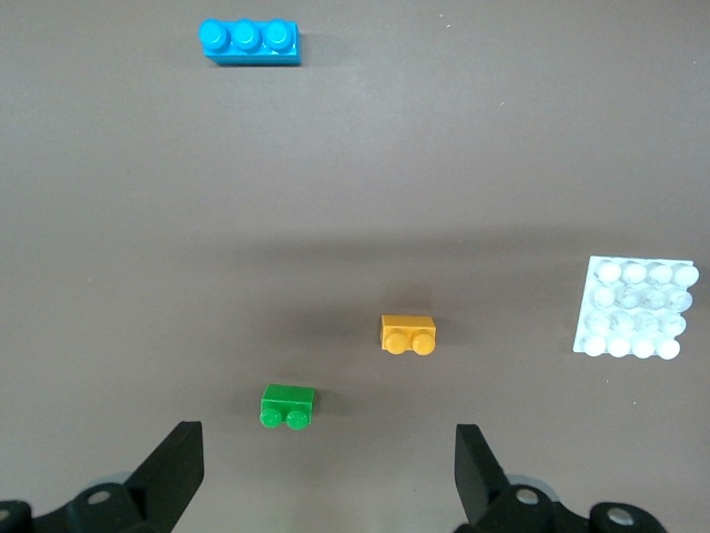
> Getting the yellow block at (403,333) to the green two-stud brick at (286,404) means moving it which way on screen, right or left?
left
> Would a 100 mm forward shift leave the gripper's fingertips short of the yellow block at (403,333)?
Yes.
